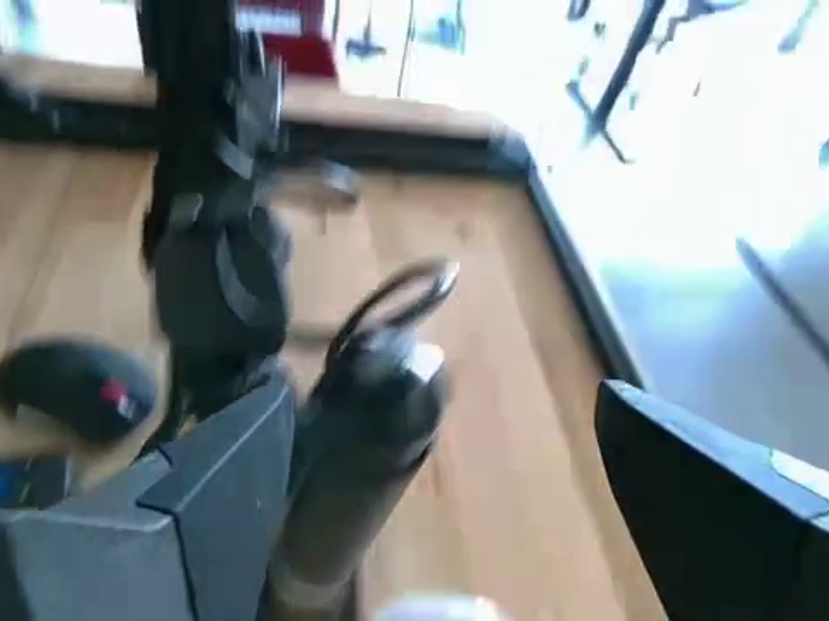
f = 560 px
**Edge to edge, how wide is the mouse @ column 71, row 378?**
0.057m.

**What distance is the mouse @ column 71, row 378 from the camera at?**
0.363m.

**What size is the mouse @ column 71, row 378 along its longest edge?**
0.106m.

